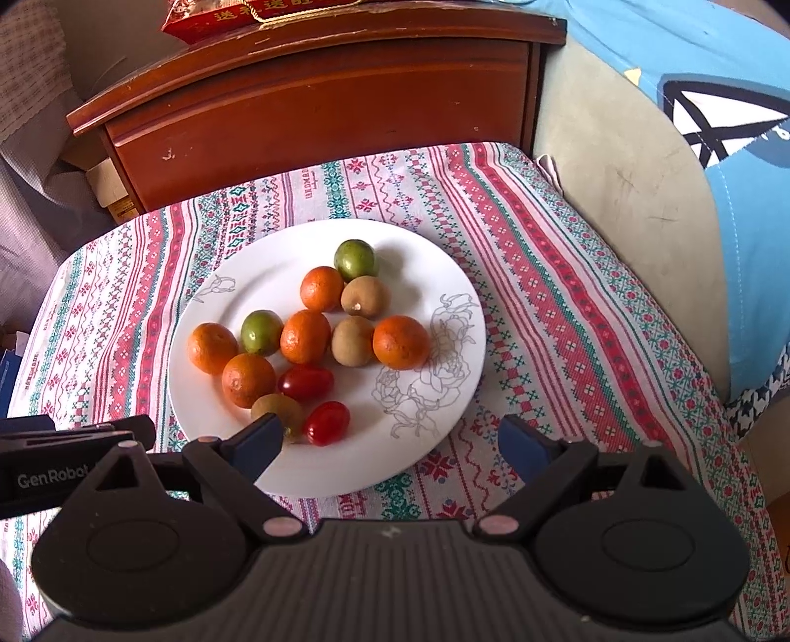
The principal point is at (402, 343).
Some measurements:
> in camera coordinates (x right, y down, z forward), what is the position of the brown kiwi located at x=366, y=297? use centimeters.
(-1.5, -2.1, 21.8)
